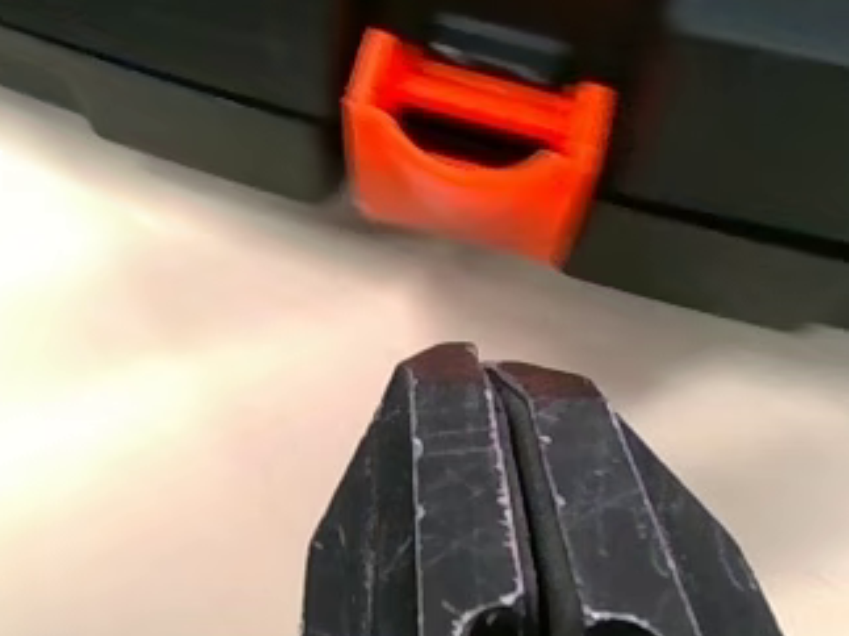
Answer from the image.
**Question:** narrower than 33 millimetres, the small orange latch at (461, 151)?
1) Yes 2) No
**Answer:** 1) Yes

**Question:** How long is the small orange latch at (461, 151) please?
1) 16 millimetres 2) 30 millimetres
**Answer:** 2) 30 millimetres

